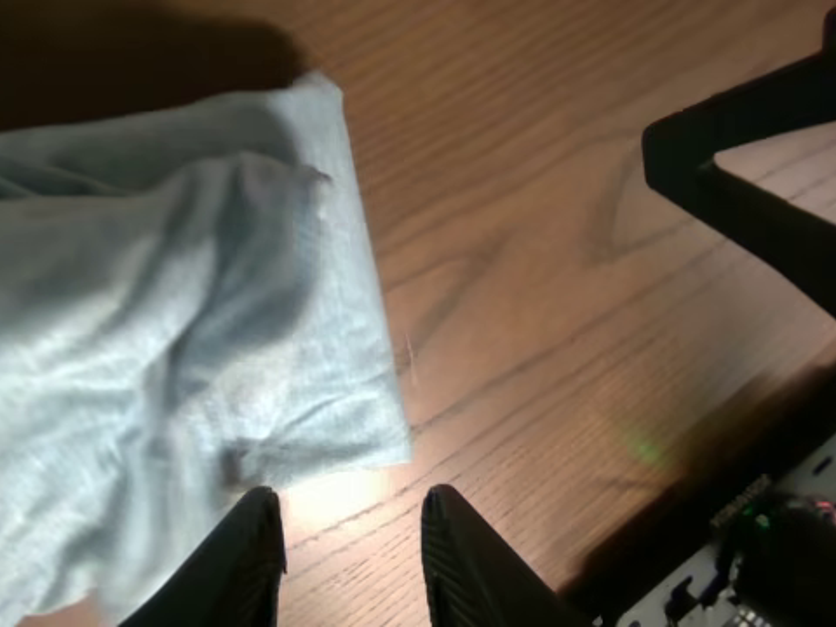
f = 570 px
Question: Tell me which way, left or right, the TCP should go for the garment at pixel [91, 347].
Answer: For the garment at pixel [91, 347], it's left.

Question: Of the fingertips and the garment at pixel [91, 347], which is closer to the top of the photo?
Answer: The garment at pixel [91, 347] is nearer the top of the photo than the fingertips.

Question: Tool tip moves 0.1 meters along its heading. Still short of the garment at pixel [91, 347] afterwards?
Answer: no

